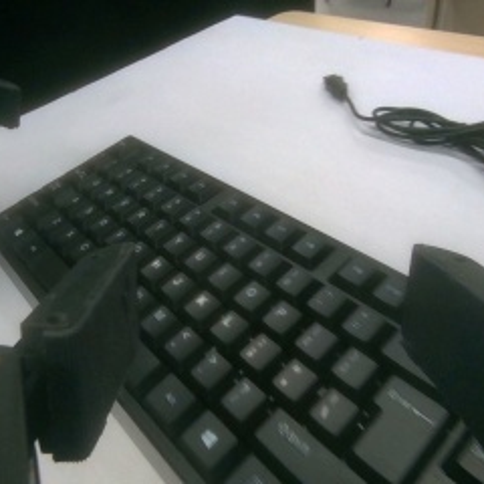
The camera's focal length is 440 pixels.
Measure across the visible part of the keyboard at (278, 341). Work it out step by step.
Real span ≈ 12.5 cm
Opposite edges: (151, 443), (376, 263)
Span in the image = √((376 - 151)² + (443 - 263)²) = 288 px
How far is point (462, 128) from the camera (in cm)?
28.2
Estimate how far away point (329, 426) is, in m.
0.155
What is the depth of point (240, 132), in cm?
35.5
